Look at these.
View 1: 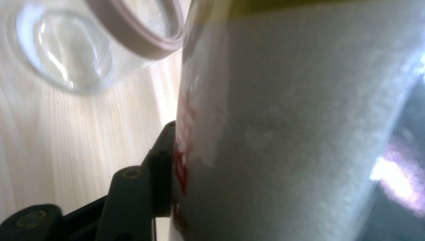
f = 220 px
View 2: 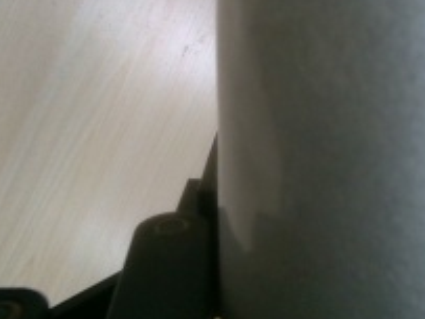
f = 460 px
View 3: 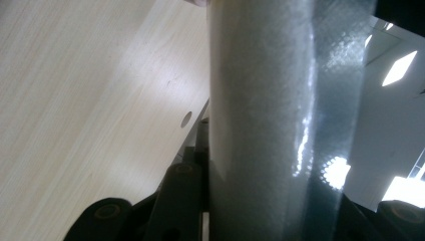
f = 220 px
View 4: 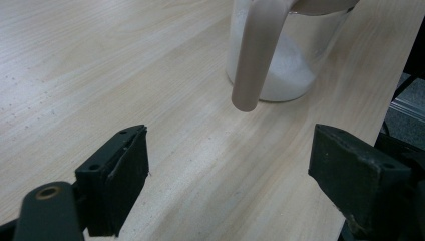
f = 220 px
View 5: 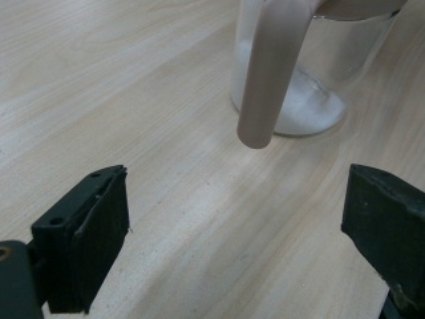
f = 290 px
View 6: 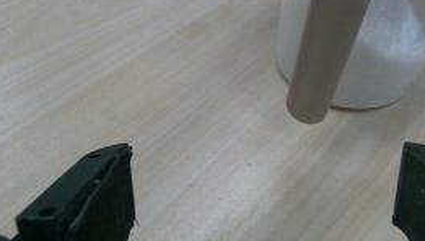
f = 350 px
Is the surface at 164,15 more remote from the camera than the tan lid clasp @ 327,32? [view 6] Yes
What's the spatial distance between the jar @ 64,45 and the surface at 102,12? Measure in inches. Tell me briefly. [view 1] Somewhere around 3.5in.
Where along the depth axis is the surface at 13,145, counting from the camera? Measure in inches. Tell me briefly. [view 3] 7.2in from the camera.
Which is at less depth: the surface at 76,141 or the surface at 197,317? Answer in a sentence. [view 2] The surface at 197,317 is in front.
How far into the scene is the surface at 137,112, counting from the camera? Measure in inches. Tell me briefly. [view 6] 7.1in or so.
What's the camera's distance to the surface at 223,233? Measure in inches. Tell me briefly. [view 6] 5.5in or so.
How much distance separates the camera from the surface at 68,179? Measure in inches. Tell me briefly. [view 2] Around 12.3in.
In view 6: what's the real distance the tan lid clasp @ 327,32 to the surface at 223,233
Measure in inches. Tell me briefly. Estimated: 3.4in.
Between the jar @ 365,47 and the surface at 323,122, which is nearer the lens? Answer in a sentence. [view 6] The jar @ 365,47 is nearer the lens.
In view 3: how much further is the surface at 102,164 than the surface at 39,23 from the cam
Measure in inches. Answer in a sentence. It's 6.3in deeper.
